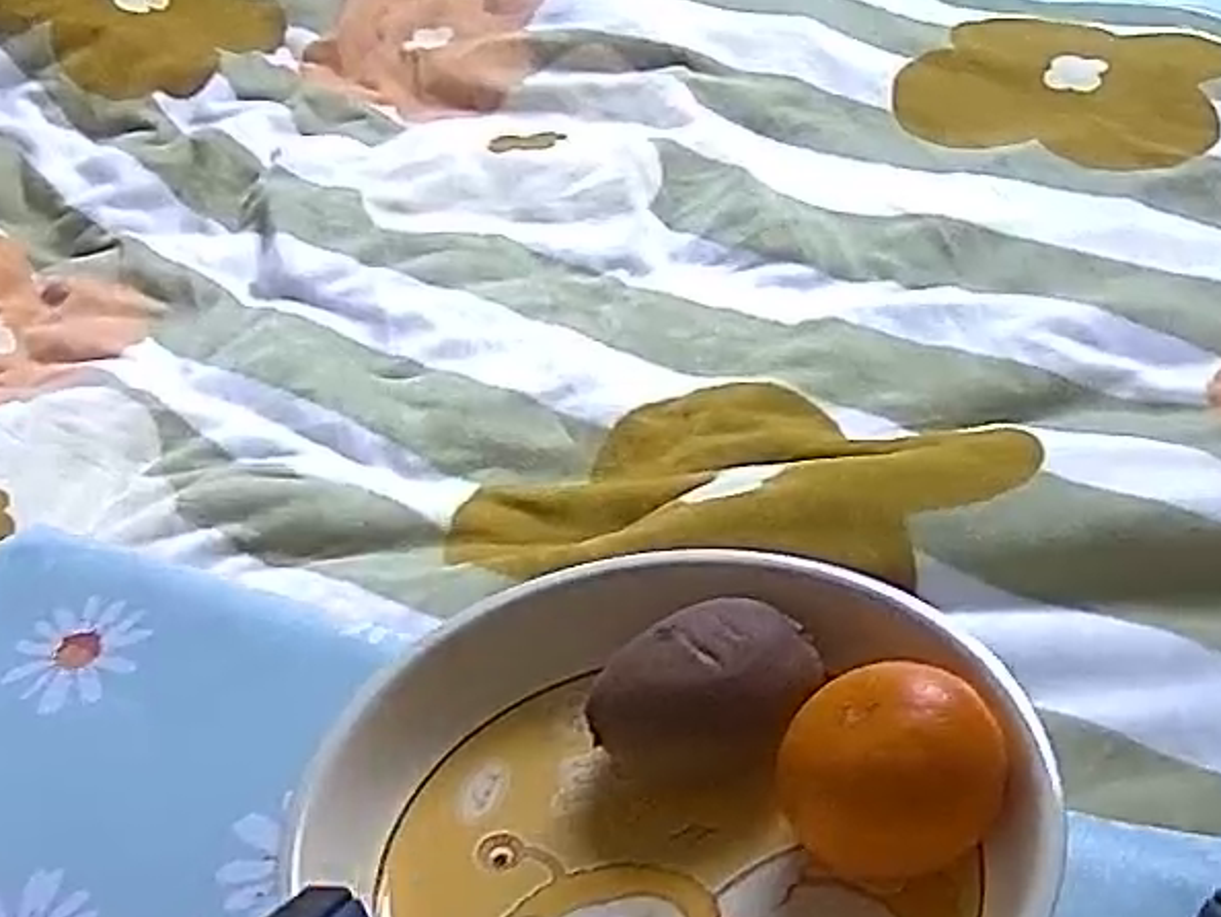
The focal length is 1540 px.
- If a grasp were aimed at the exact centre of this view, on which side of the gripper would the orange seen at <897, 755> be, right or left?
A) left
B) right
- B)
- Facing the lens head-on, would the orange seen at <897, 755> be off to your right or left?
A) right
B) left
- B)
